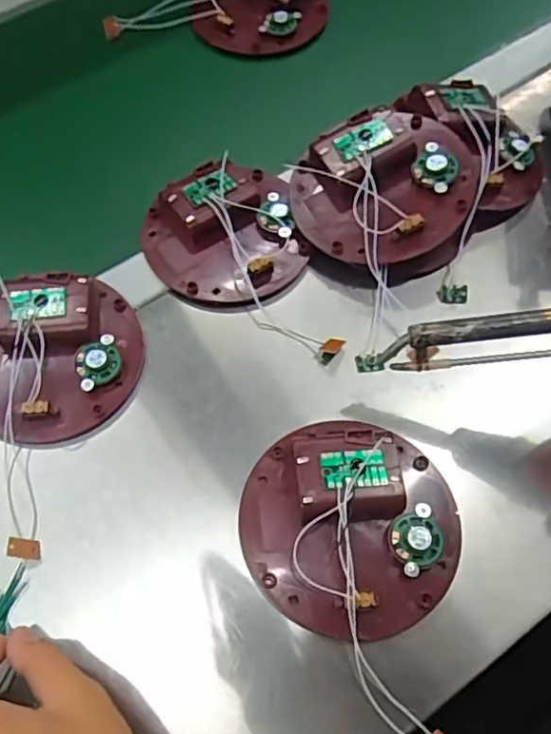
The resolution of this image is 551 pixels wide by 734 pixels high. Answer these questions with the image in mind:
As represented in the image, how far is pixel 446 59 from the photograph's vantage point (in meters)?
1.009

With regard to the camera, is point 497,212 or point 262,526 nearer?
point 262,526

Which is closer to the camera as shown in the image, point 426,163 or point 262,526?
point 262,526

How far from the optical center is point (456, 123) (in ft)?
1.462

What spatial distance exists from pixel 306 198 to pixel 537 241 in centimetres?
16.8

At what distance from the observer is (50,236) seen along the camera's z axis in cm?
64.1

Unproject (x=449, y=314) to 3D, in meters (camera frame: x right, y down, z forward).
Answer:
(0.118, -0.035, 0.415)

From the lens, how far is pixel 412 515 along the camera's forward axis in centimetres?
32.7

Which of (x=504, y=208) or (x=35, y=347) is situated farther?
(x=504, y=208)

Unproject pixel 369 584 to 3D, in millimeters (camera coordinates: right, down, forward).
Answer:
(51, 120, 314)

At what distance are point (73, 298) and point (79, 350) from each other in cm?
3.5

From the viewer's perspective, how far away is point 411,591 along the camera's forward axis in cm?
31.1

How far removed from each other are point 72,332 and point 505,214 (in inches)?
12.25

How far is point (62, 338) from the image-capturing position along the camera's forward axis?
362mm

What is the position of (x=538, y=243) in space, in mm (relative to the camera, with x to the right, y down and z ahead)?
(184, -86, 441)

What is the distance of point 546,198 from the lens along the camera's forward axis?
455 mm

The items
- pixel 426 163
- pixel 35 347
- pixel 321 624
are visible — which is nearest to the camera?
pixel 321 624

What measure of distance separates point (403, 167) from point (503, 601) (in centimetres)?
30.9

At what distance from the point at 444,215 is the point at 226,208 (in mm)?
146

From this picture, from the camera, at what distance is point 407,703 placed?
1.247ft

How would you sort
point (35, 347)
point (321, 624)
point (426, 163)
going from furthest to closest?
point (426, 163) → point (35, 347) → point (321, 624)

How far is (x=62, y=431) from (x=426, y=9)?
2.688 ft

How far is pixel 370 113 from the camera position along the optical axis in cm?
42.9
